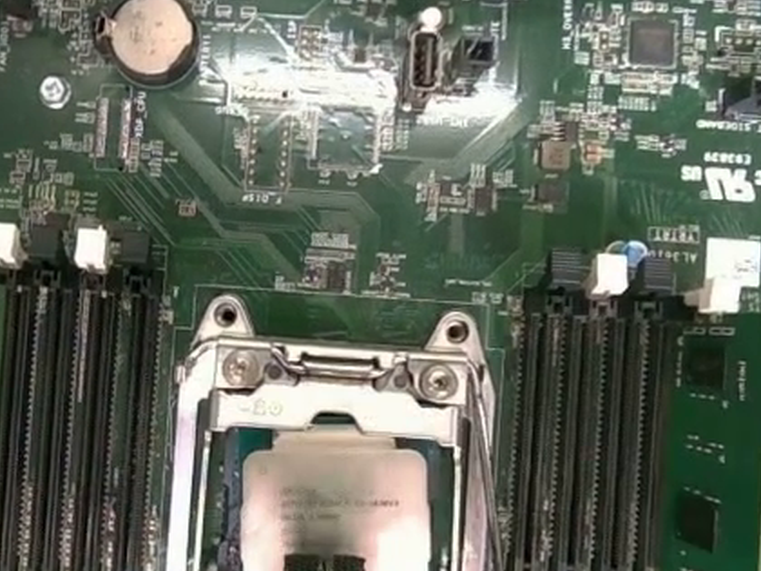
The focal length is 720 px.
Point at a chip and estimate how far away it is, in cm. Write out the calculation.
Location: (649, 37)
Edges: (651, 66), (654, 19)
Size in the image = √((654 − 651)² + (66 − 19)²) = 47 px
Real size ≈ 1.2 cm
Distance = focal length × real size ÷ size in the image = 720 × 1.2 ÷ 47 = 18.4 cm
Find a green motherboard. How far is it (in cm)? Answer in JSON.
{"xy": [385, 133], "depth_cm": 17.6}
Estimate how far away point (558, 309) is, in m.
0.164
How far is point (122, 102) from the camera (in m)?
0.177
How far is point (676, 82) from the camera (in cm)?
17.5
